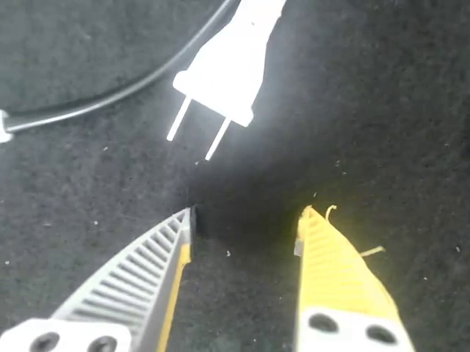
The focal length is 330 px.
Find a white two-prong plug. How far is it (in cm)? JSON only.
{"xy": [224, 78], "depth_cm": 8.8}
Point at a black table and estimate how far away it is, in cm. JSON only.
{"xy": [381, 111], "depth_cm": 10.5}
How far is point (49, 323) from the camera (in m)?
0.071
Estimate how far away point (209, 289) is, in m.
0.128
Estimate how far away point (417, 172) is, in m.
0.113
